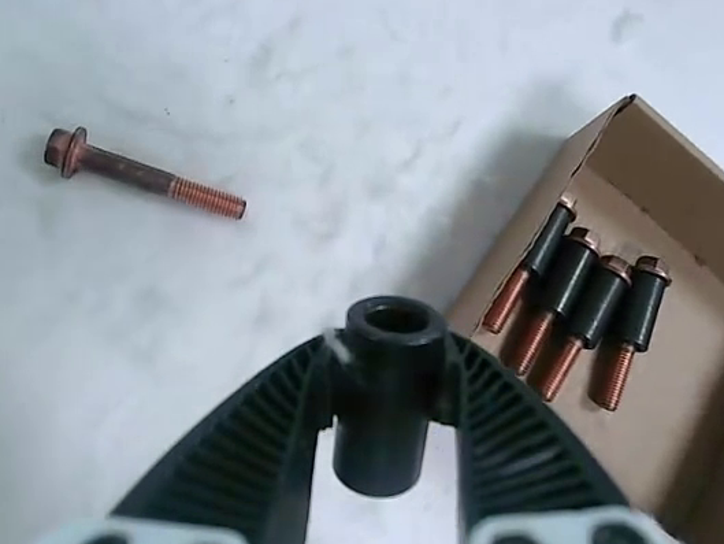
Need to know how much deeper the cardboard box located at (697, 213) is than the loose bolt located at (143, 176). Use mm. A rough figure will do.
Answer: The cardboard box located at (697, 213) sits 40 millimeters further back.
Need to know how much deeper pixel (114, 133) is than the black sleeve located at (386, 436). Use mm. A rough figure will do.
Answer: Pixel (114, 133) sits 123 millimeters further back.
Need to know how much deeper the counter located at (307, 28) is than pixel (40, 322). Use mm. A rough figure will do.
Answer: The counter located at (307, 28) sits 49 millimeters further back.
Need to know how much deeper pixel (691, 446) is than pixel (41, 233). Use mm. A rough figure will do.
Answer: Pixel (691, 446) sits 47 millimeters further back.
Need to know how much deeper pixel (539, 185) is than pixel (606, 525). Use mm. A rough figure will do.
Answer: Pixel (539, 185) sits 204 millimeters further back.
